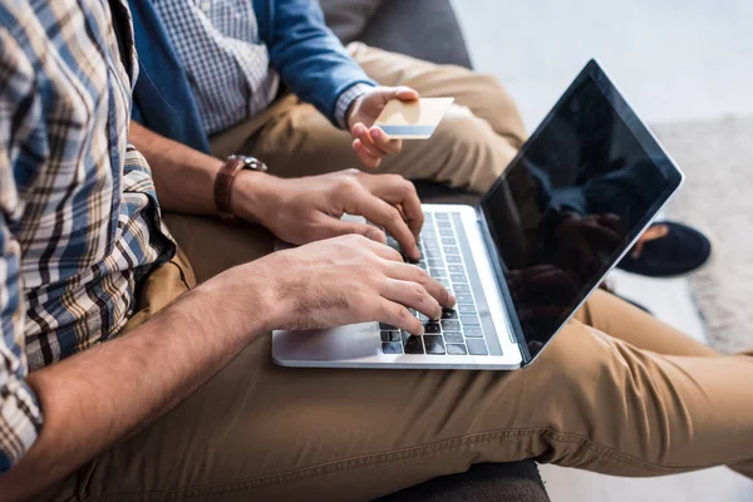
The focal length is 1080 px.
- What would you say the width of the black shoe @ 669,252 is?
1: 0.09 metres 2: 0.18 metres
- 1
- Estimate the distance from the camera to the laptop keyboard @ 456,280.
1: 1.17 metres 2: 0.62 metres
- 1
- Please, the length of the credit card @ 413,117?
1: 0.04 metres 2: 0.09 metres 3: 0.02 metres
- 2
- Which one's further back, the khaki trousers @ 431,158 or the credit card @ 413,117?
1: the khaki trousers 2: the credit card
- 1
